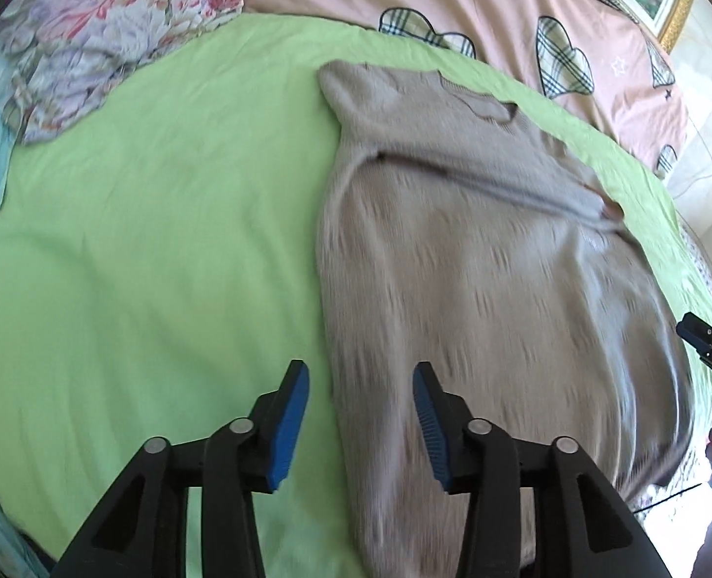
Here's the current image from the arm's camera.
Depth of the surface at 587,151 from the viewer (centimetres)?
46 cm.
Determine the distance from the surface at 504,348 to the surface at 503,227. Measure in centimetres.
12 cm.
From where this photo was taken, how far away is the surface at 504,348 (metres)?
0.17 m.
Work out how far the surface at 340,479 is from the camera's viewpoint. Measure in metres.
0.13 m.
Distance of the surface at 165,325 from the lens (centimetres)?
14 cm.
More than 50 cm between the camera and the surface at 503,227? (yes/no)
No.
